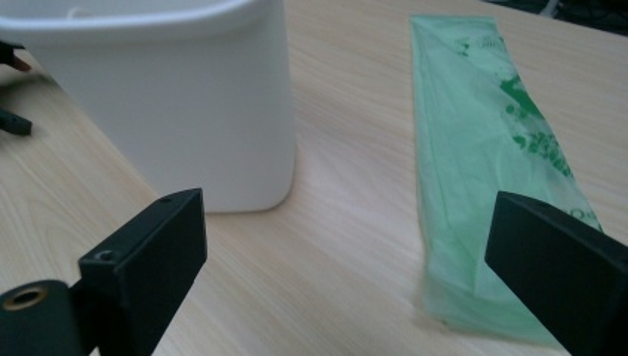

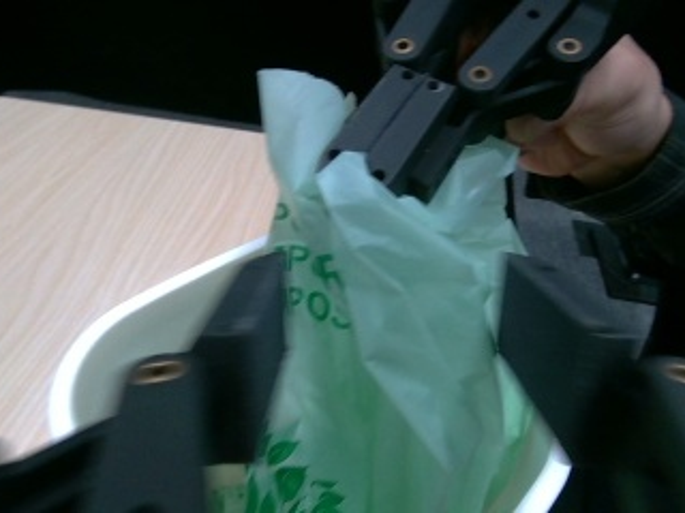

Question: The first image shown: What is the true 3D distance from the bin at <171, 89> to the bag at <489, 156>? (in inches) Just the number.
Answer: 9.6

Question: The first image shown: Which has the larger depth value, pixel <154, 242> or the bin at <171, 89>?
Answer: bin at <171, 89>

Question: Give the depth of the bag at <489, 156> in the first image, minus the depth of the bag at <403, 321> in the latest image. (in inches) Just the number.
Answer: 6.8

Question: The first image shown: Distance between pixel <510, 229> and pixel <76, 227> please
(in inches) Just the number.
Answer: 11.4

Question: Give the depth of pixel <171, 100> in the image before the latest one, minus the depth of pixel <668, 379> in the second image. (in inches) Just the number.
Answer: 3.7

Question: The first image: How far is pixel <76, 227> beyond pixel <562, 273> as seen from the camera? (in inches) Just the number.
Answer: 7.0

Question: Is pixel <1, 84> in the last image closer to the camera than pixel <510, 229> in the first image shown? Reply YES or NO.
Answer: NO

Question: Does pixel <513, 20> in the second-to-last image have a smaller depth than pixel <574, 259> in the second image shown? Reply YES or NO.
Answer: YES

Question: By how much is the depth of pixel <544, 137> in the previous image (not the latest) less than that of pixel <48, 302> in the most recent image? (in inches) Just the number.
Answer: 3.2

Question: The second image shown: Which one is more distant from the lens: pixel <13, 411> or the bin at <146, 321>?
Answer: pixel <13, 411>

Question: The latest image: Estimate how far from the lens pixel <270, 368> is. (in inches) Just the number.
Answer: 3.3

